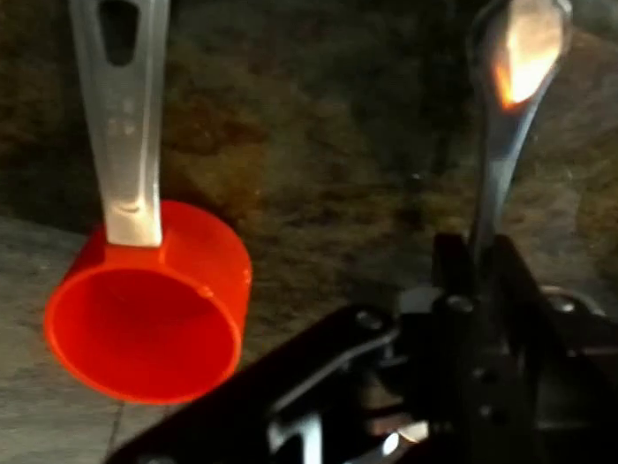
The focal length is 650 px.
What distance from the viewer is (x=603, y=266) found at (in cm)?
21.4

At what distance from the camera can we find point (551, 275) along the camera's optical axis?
8.61 inches

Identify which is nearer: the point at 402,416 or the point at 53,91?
the point at 402,416

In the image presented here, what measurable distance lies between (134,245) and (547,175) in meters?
0.114

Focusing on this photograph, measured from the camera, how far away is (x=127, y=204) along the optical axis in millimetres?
158

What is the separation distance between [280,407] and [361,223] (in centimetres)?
10.9

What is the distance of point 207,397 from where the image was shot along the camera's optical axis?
10.1 centimetres

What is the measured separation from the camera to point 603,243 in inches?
8.02

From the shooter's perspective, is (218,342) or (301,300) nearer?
(218,342)

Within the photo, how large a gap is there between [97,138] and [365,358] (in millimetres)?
81

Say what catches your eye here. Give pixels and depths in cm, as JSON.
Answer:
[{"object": "red measuring cup", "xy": [148, 315], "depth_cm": 19.3}, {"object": "silver spoon", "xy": [508, 123], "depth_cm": 13.8}]

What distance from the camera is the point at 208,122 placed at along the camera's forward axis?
17.0cm

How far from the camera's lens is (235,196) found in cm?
19.3

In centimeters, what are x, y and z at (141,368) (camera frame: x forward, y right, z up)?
(19.6, -4.9, -4.0)

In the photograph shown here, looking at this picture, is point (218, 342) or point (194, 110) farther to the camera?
point (218, 342)

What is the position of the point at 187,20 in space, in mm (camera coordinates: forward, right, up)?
(145, -27, 47)

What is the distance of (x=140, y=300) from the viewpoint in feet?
0.621

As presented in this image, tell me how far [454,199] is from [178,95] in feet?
0.275
